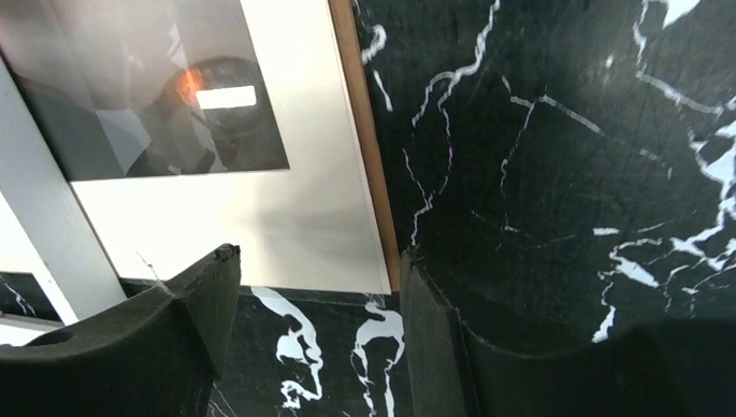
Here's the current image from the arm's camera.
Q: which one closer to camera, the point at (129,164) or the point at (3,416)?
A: the point at (3,416)
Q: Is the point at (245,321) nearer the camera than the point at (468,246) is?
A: no
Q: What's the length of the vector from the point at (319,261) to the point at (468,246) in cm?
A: around 5.4 centimetres
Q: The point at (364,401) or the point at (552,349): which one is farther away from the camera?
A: the point at (364,401)
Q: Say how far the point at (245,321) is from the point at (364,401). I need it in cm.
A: around 6.4 centimetres
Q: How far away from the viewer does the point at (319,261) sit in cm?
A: around 17.1 centimetres
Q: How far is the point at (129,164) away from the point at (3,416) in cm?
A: around 14.1 centimetres
